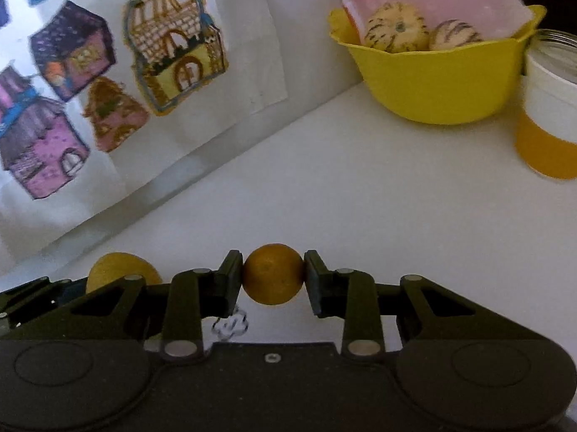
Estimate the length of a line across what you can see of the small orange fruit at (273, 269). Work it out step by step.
Physical size ≈ 2.7 cm
Endpoints: (273, 243), (273, 305)
Size in pixels = 305 − 243 = 62 px
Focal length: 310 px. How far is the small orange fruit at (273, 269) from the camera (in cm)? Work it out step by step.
Distance from the camera = focal length × physical size / size in pixels = 310 × 2.7 / 62 = 13.5 cm
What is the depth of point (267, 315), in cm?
18.3
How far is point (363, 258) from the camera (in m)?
0.20
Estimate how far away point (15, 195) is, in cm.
19.7
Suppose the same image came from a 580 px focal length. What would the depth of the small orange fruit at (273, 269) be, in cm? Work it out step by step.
Distance from the camera = focal length × physical size / size in pixels = 580 × 2.7 / 62 = 25.3 cm
